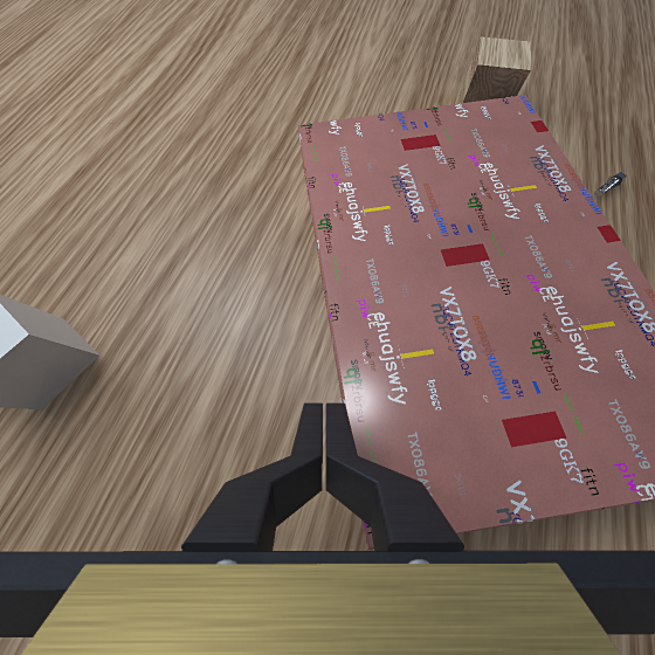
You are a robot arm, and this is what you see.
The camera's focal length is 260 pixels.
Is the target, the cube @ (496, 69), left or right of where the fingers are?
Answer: Going by the photo, right.
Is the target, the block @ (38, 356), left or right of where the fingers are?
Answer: Going by the photo, left.
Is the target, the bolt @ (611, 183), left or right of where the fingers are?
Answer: Going by the photo, right.
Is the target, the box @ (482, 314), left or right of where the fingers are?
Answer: Going by the photo, right.
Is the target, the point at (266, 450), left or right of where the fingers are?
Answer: Going by the photo, left.
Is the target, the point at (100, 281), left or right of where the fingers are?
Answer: Going by the photo, left.
